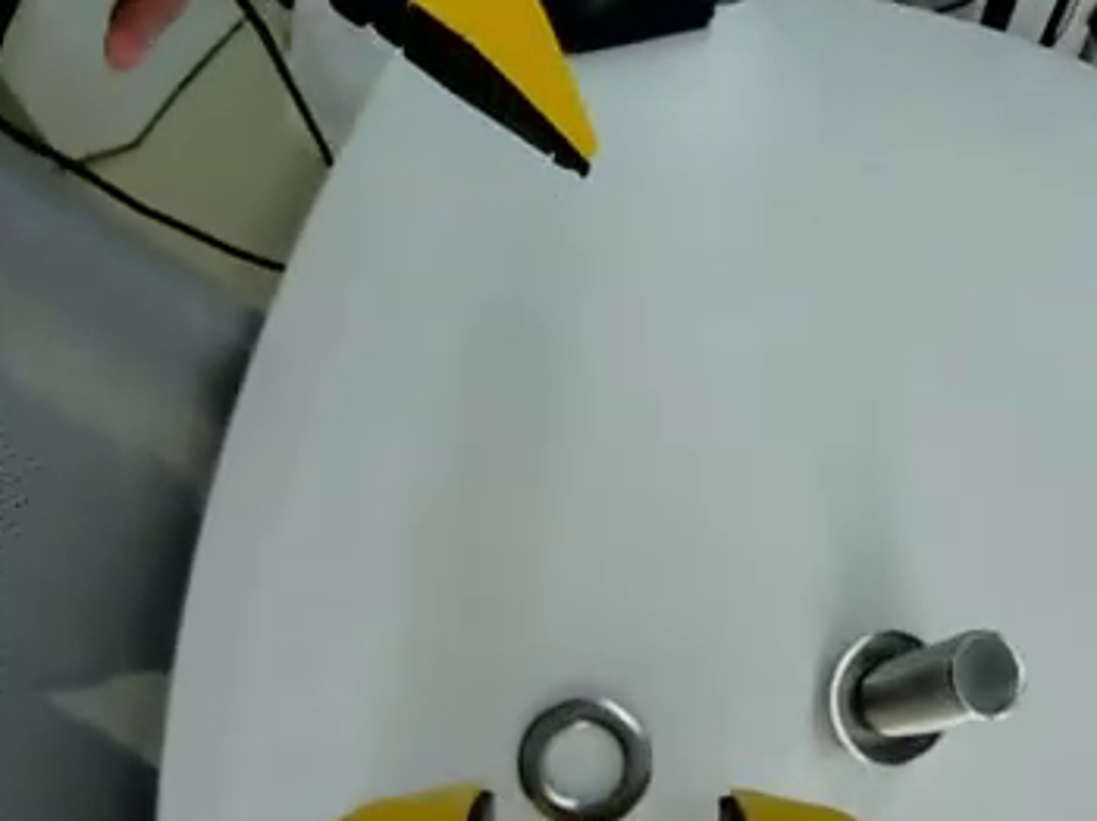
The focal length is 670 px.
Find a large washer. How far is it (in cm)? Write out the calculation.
Pixel: (584, 759)
Opposite edges: (518, 761), (650, 761)
Span in pixels = 650 - 518 = 132 px
Real span ≈ 3.4 cm
Depth = focal length · real span / span in pixels = 670 · 3.4 / 132 = 17.3 cm
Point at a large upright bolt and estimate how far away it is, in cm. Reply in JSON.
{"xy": [923, 687], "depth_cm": 11.3}
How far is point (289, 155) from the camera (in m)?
1.14
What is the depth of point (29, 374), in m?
0.15
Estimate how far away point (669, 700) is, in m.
0.17
